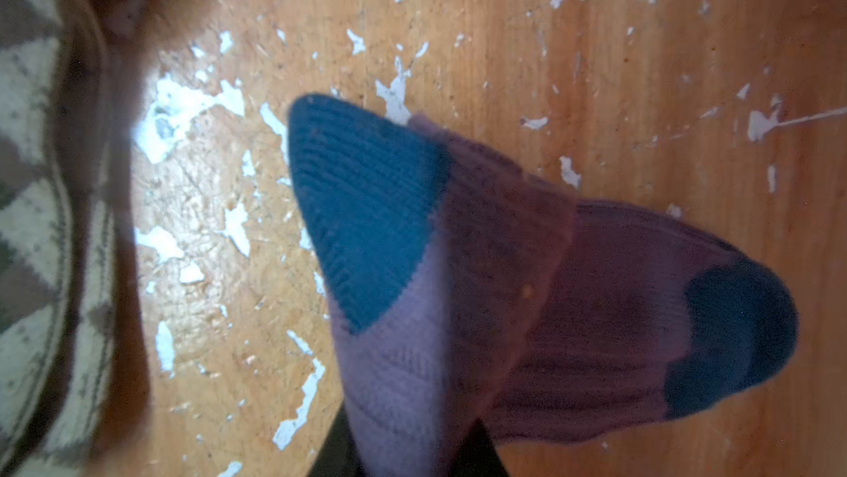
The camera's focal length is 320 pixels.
Question: sideways offset the argyle sock at (667, 325) vs gripper
[cm] No need to be exact. Format: JSON Positive means left.
Answer: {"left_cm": -9}

Question: How far in front of the tool tip does the argyle sock at (667, 325) sit along the gripper's axis, ignoring sideways offset, in cm? No need to be exact. Format: JSON
Answer: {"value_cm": 2}

